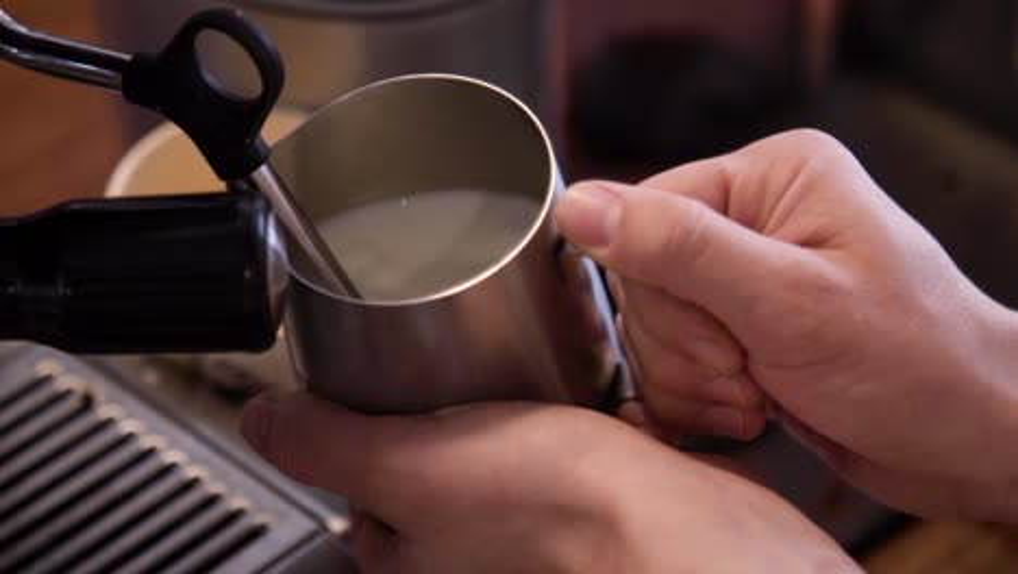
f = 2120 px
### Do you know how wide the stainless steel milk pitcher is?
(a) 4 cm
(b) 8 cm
b

